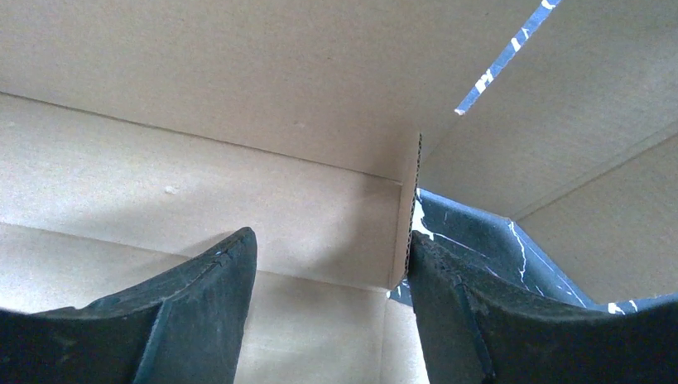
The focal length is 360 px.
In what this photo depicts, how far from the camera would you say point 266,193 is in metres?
0.171

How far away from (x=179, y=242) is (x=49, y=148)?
72 mm

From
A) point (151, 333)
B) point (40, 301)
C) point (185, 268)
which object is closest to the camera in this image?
point (151, 333)

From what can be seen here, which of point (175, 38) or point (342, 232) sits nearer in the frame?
point (175, 38)

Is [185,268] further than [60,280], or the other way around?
[60,280]

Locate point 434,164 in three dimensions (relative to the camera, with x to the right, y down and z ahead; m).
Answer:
(0.044, -0.013, 0.166)

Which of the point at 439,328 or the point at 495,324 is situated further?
the point at 439,328

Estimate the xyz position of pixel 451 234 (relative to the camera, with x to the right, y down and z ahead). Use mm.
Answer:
(60, 23, 190)

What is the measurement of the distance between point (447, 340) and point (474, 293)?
2.0cm

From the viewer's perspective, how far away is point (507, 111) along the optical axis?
0.423 feet

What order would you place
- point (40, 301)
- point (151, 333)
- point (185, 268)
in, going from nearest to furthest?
point (151, 333) < point (185, 268) < point (40, 301)

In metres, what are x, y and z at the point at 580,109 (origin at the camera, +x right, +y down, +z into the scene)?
(0.086, -0.029, 0.127)

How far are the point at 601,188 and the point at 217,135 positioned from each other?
0.579ft

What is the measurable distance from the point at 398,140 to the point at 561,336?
11.4 centimetres

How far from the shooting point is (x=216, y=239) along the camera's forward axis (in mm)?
159

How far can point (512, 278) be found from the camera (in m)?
0.191

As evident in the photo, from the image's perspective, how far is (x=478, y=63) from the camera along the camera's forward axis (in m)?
0.113

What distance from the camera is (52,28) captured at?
12.4 centimetres

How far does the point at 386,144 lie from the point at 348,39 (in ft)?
0.182

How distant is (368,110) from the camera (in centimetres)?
14.0

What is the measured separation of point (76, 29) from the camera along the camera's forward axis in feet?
0.404

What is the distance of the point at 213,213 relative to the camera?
162 millimetres

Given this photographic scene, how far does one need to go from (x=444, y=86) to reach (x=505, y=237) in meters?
0.115
